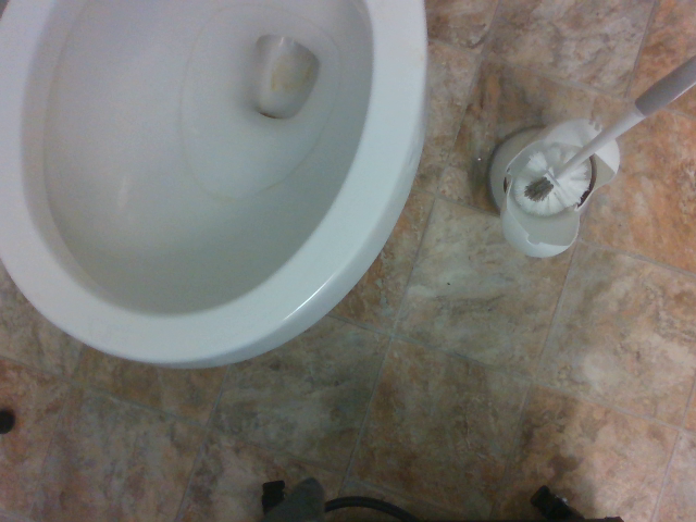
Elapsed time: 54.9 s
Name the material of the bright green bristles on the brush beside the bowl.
The bristles are white, not green; material unclear.
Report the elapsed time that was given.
54.9 s
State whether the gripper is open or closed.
The gripper looks open, with its fingertips apart at the bottom edge.
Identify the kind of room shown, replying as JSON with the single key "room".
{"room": "bathroom"}
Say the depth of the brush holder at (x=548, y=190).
76.4 centimetres.
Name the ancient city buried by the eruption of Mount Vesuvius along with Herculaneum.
Pompeii
